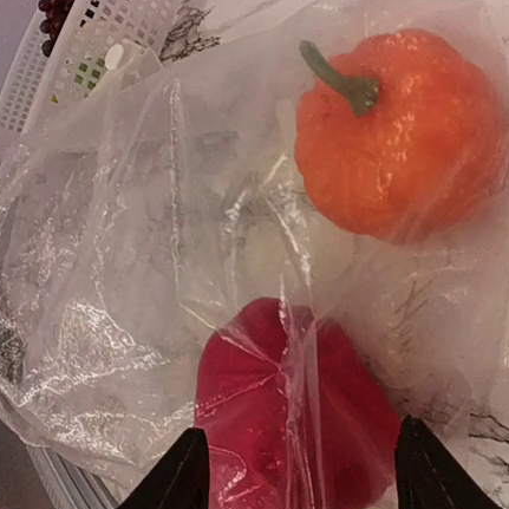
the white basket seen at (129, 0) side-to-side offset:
5.3 inches to the left
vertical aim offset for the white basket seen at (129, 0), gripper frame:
5.7 inches up
